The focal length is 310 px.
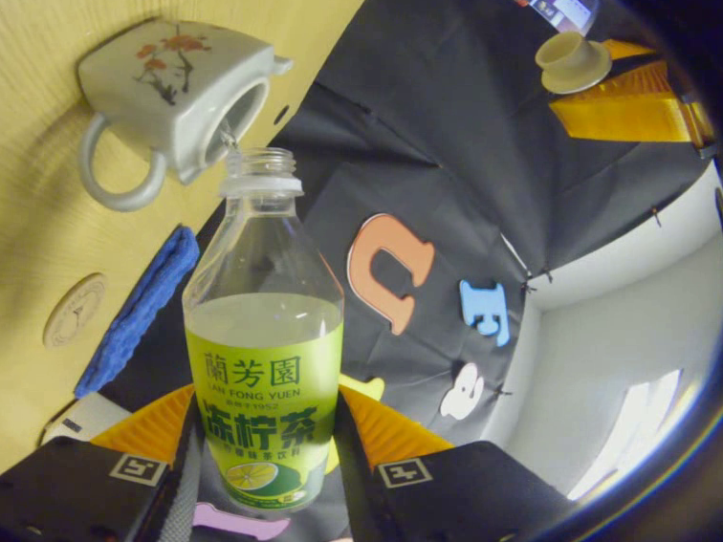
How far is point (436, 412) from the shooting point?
939 millimetres

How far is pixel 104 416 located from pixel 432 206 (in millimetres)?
1089

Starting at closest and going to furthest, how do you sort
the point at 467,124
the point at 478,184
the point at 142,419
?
the point at 142,419
the point at 467,124
the point at 478,184

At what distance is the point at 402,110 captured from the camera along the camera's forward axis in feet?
2.67

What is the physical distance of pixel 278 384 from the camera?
0.299 ft

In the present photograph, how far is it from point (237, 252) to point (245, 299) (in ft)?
0.06

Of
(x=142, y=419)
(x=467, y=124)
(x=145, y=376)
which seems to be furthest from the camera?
(x=467, y=124)

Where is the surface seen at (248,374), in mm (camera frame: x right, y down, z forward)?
(-34, 38, 88)

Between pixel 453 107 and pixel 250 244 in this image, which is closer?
pixel 250 244

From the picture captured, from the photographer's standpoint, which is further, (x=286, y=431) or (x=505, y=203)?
(x=505, y=203)

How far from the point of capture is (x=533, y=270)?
1471 millimetres

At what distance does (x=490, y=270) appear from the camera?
1.25m

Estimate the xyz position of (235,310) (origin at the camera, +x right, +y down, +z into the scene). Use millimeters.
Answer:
(-39, 14, 90)

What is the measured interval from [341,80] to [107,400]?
1.09m

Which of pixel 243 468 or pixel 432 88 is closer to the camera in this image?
pixel 243 468

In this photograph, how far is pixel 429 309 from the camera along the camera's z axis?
3.178ft

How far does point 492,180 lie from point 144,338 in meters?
1.16

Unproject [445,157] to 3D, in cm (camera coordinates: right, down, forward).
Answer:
(30.7, -42.2, 96.0)

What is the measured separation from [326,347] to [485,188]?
112.5 cm

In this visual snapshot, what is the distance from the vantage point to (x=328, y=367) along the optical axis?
0.10m

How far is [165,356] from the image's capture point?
496mm

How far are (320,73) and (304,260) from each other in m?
0.90

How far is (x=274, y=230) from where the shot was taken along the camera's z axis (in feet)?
0.33
